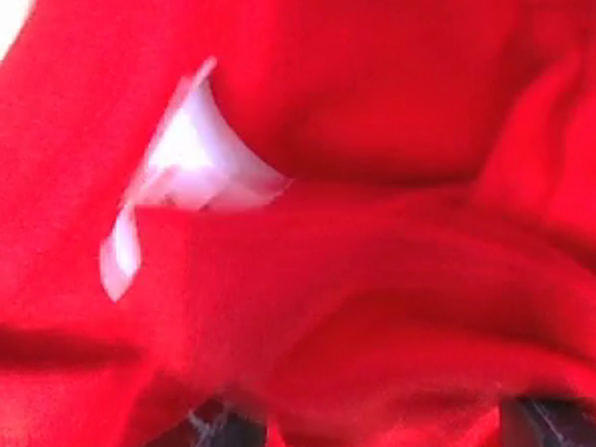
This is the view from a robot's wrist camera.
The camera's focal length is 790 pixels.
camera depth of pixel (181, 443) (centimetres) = 10.5
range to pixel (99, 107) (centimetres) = 12.9
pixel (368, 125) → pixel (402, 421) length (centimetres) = 5.1
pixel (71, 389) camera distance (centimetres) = 14.8
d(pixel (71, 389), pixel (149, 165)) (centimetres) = 4.4
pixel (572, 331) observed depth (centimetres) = 12.8
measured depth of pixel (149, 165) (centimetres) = 13.8
